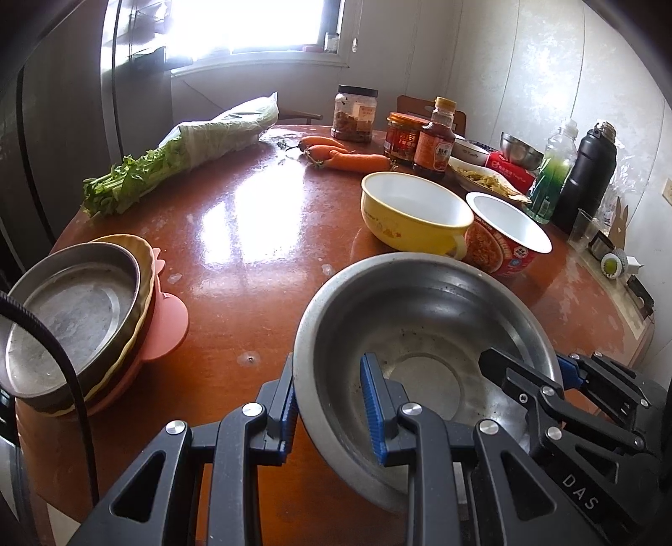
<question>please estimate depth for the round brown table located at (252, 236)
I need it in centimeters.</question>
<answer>22.8 centimeters.</answer>
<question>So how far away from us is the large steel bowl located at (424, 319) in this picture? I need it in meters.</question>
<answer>About 0.161 meters.</answer>
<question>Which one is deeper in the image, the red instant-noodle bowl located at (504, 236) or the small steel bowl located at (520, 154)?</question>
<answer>The small steel bowl sits farther back.</answer>
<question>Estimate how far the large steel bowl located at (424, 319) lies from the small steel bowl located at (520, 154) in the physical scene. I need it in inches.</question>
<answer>Roughly 20.9 inches.</answer>
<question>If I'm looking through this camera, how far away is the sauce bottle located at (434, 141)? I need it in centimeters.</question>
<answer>I'd estimate 34.8 centimeters.</answer>
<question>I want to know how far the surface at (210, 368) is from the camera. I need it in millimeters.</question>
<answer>Estimated at 138 millimeters.</answer>
